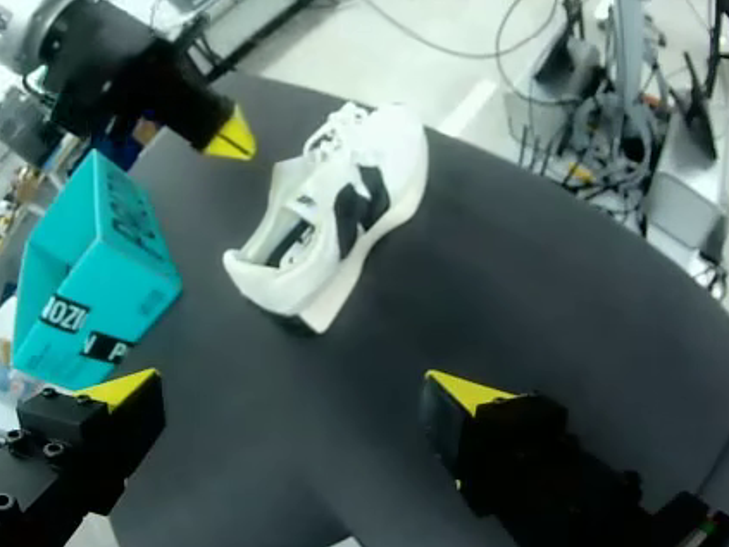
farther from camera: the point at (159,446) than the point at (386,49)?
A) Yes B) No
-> B)
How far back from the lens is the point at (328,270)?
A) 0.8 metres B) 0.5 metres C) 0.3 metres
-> C)
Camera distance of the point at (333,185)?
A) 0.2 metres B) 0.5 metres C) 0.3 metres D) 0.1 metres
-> C)
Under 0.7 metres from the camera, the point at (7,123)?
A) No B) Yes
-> A)
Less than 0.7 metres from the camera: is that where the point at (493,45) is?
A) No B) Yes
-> A)
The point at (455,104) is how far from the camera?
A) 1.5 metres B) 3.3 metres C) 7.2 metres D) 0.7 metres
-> A)
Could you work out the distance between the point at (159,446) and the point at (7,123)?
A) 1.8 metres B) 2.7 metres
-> B)
